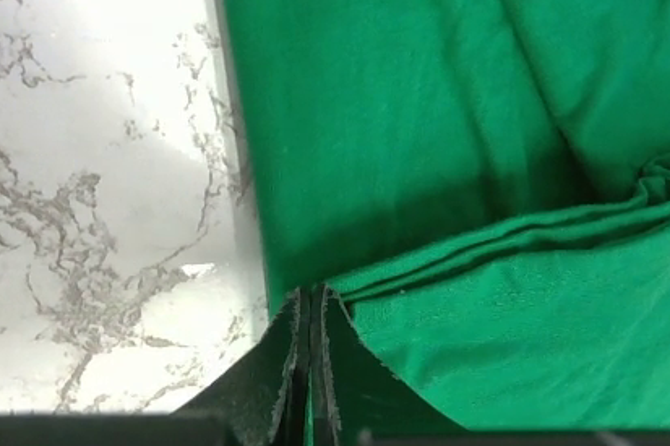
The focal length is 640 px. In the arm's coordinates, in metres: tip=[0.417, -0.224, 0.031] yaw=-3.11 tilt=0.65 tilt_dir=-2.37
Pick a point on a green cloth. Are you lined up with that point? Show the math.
Green cloth: pixel (519, 46)
Spot straight below the gripper: (280, 275)
Error right in the image ≈ 0.074 m
Error up in the image ≈ 0.051 m
Image right, in the arm's axes = (cos(yaw), sin(yaw)) = (cos(-3.11), sin(-3.11)) = (-1.000, -0.032)
Image up, in the arm's axes = (-sin(yaw), cos(yaw)) = (0.032, -1.000)
Move = error right * image right + error up * image up = 0.074 * (-1.000, -0.032) + 0.051 * (0.032, -1.000) = (-0.072, -0.053) m
New position = tip + move = (0.417, -0.224) + (-0.072, -0.053) = (0.345, -0.277) m
Distance to move = sqrt((-0.072)^2 + (-0.053)^2) = 0.089 m
Lined up (within 0.02 m)? 0.089 >= 0.02, so no
